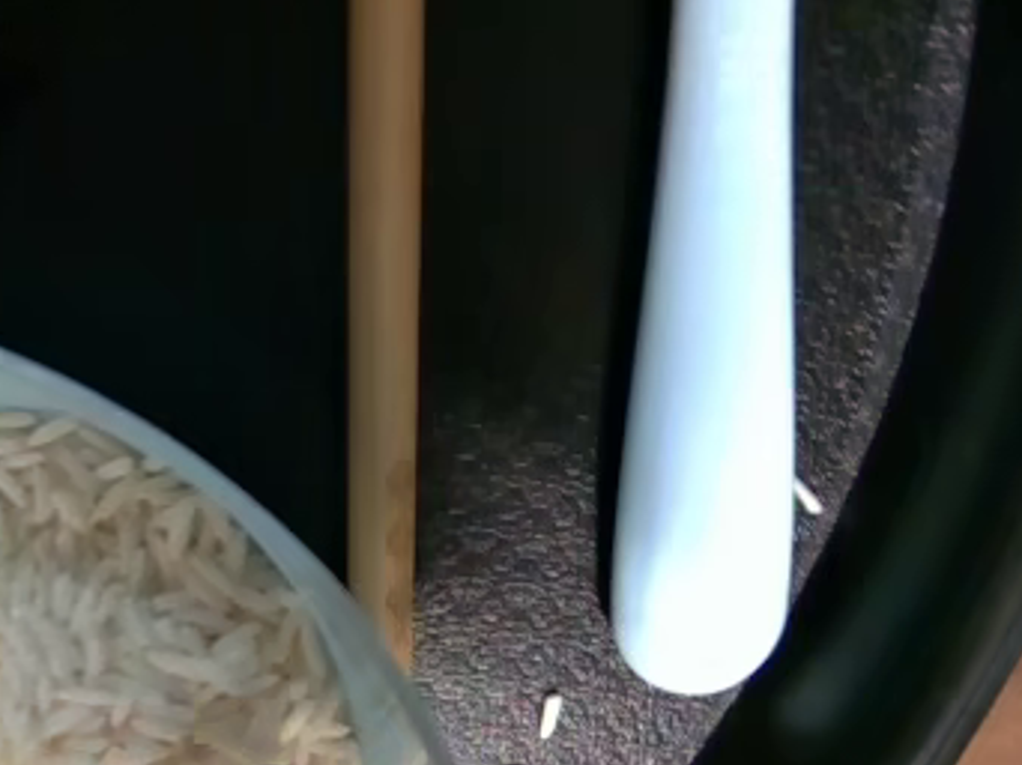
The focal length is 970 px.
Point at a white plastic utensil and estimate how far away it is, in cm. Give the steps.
Pixel: (700, 551)
Opposite edges: (643, 311), (790, 315)
Span in pixels = sqrt((790 - 643)^2 + (315 - 311)^2) = 147 px
Real span ≈ 1.6 cm
Depth = focal length * real span / span in pixels = 970 * 1.6 / 147 = 10.6 cm
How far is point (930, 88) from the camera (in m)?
0.11
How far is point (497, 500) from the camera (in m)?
0.12
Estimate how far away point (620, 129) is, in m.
0.11
